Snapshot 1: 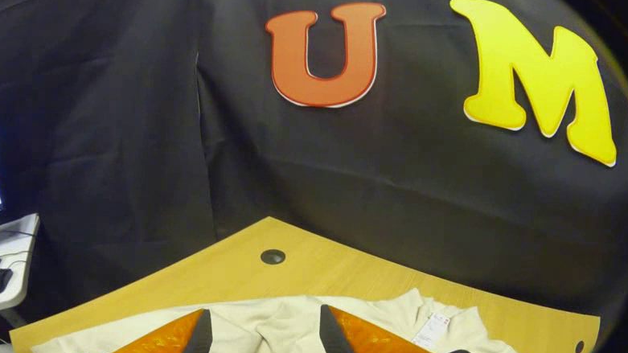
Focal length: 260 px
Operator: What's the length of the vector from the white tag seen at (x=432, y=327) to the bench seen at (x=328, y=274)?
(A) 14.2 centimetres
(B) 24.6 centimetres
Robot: (B)
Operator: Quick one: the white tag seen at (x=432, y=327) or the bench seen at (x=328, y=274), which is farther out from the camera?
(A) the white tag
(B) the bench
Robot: (B)
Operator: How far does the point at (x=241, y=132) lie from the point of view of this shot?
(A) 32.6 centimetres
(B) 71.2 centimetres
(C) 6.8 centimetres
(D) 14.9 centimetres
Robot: (B)
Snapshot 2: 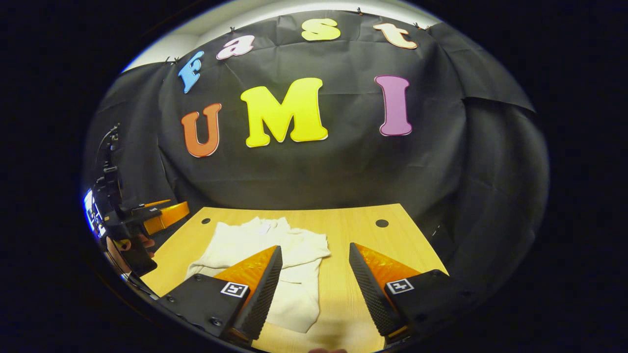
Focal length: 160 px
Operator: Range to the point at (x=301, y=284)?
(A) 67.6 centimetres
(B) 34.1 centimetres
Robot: (B)
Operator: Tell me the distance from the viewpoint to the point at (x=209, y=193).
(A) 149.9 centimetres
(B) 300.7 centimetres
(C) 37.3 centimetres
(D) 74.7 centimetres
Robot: (D)
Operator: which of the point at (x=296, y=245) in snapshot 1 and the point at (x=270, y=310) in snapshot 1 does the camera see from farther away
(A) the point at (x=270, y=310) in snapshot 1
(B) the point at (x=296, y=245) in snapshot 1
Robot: (B)
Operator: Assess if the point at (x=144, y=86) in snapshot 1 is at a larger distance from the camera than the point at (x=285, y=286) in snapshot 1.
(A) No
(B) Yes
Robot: (B)
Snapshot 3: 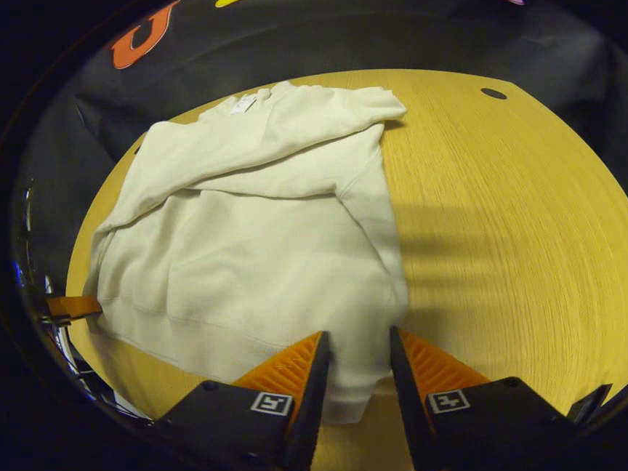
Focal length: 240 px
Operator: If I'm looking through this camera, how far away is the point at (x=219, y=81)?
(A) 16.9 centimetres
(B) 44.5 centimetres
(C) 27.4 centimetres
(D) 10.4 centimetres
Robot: (B)
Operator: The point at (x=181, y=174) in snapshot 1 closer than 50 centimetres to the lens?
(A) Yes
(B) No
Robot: (B)
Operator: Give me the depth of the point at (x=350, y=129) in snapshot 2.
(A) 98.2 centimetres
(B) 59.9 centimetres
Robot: (B)
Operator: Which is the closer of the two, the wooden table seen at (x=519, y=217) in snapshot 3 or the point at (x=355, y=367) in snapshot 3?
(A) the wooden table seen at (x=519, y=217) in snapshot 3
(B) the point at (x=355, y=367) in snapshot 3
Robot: (B)
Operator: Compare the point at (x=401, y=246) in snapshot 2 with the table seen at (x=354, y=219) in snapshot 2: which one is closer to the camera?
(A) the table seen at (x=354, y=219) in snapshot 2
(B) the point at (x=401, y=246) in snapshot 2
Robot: (B)
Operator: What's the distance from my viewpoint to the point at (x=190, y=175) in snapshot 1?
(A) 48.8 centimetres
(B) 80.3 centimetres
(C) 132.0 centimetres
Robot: (B)
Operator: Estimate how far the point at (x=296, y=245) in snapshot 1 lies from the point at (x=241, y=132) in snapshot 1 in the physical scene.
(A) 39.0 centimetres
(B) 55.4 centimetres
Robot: (A)
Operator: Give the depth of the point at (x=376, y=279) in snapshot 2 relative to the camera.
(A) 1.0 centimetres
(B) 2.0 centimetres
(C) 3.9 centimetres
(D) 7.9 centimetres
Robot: (D)
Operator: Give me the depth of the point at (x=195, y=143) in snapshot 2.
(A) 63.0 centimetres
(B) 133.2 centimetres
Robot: (A)
